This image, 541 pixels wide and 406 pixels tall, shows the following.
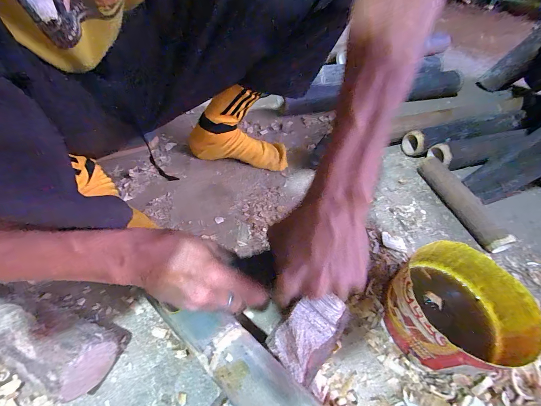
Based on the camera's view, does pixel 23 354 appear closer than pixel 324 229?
No

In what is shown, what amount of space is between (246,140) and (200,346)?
0.403m

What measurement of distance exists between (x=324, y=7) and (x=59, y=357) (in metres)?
0.529

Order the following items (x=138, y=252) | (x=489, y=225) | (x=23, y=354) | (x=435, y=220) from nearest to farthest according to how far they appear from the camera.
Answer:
(x=138, y=252), (x=23, y=354), (x=489, y=225), (x=435, y=220)

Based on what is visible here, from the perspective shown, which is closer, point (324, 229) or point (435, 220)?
point (324, 229)

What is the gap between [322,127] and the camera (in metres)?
0.701

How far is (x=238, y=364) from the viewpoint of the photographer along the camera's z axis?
259mm

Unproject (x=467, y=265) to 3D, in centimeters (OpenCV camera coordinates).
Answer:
(28.2, 8.9, 37.7)

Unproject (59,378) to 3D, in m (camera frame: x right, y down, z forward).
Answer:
(-0.216, 0.179, 0.270)

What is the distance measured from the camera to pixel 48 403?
30.2 centimetres

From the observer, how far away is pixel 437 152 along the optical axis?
579 mm

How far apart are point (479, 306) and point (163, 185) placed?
0.565 metres

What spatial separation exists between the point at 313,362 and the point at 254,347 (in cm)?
7.2

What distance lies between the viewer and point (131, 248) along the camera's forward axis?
0.236 meters

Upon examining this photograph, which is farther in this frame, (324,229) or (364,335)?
(364,335)

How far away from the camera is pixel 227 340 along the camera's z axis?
27.7 cm

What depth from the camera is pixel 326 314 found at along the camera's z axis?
0.333 m

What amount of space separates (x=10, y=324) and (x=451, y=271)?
574 mm

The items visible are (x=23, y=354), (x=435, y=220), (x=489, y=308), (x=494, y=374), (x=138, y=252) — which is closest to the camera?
(x=138, y=252)

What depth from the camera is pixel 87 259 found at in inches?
8.81

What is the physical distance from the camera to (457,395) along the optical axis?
0.308m

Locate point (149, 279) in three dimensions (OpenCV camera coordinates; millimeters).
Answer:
(-110, 70, 239)

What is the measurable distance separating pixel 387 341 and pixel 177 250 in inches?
12.21
